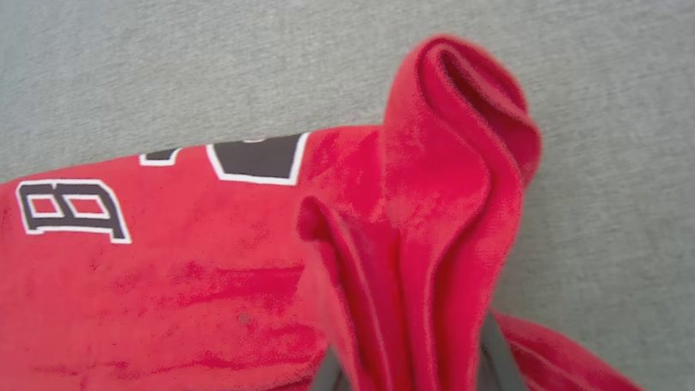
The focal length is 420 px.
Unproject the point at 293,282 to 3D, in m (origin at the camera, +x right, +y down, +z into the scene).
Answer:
(-0.019, 0.031, 0.152)

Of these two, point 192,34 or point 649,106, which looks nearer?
point 649,106

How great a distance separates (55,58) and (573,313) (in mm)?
298

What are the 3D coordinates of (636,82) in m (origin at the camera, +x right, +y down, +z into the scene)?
(0.103, -0.041, 0.139)

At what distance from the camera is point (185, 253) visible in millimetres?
172

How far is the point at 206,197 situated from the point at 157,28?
0.12m

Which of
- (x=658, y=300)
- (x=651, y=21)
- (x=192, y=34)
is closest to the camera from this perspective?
(x=658, y=300)

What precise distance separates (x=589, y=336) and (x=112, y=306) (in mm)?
183

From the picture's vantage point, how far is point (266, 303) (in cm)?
15.5

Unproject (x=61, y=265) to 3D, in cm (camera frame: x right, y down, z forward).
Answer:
(-12.4, 3.1, 19.9)

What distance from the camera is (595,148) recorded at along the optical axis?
139 millimetres

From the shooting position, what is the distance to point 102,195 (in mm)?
197

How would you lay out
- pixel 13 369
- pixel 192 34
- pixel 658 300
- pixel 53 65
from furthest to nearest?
pixel 53 65, pixel 192 34, pixel 13 369, pixel 658 300

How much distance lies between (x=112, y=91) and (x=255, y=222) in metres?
0.13

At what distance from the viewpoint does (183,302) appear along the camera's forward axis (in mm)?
169

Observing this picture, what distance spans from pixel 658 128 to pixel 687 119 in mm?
10

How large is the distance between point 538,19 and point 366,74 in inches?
2.80

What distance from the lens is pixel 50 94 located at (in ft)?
0.84

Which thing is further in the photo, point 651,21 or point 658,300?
point 651,21

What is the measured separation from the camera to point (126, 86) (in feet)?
0.76

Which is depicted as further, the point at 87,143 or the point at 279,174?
the point at 87,143

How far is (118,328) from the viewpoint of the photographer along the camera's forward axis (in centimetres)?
17.7

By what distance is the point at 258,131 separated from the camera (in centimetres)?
19.0
